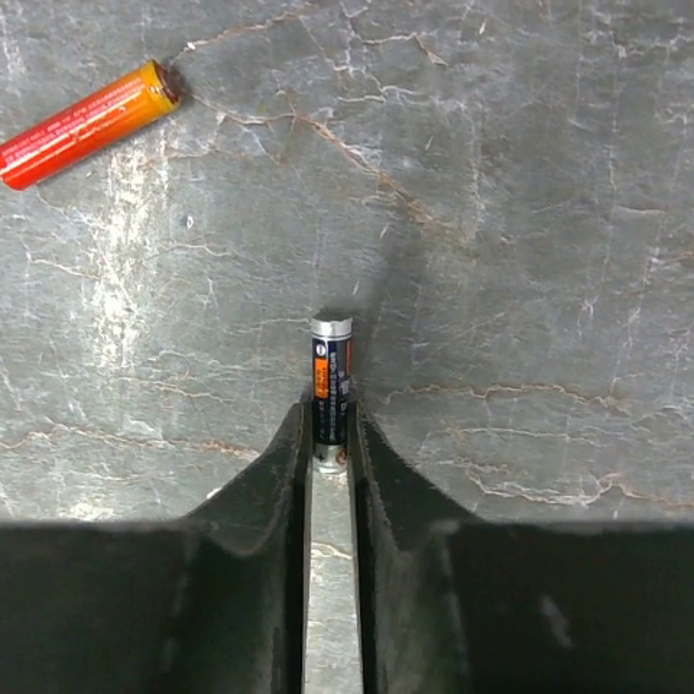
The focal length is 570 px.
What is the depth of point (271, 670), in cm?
6.8
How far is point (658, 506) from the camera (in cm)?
16.2
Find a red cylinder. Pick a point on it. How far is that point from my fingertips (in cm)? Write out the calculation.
Where the fingertips would meet: pixel (328, 417), depth ≈ 14.9 cm
Red cylinder: pixel (145, 94), depth ≈ 11.7 cm
Forward = object depth - fingertip depth = 11.7 - 14.9 = -3.2 cm
Right of the fingertips ≈ -3.8 cm
Down from the fingertips ≈ -7.1 cm
Total distance = √(forward² + right² + down²) = √((-3.2)² + (-3.8)² + (-7.1)²) = 8.7 cm
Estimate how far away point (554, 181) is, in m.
0.13
